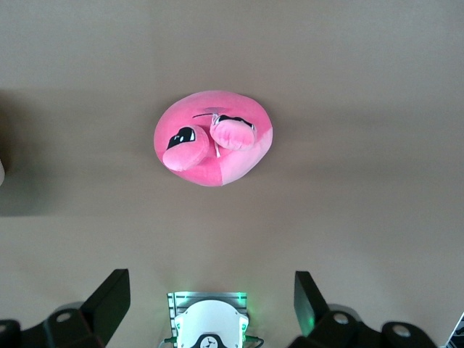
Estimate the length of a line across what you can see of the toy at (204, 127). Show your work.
Physical span ≈ 14.7 cm
Endpoints: (178, 101), (248, 171)
Span in the image = √((248 − 178)² + (171 − 101)²) = 99 px
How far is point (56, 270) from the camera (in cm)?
65.4
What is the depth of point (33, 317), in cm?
72.0
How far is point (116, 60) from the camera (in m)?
0.465
